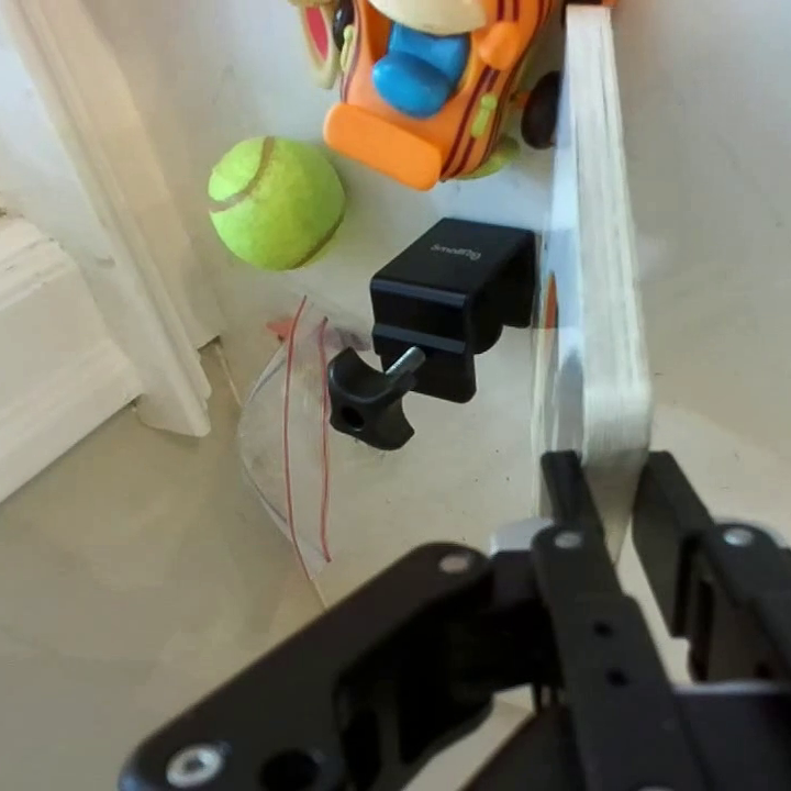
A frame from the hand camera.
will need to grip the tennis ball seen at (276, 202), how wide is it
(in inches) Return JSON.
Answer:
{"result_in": 2.5}
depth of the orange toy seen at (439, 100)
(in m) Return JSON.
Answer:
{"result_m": 0.295}
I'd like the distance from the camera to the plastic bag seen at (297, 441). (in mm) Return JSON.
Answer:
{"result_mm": 414}
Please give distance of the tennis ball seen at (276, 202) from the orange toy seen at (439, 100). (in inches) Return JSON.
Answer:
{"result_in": 4.5}
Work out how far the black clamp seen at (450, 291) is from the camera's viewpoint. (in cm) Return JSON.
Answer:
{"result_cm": 33.4}
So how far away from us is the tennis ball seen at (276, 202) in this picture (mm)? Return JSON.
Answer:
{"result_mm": 374}
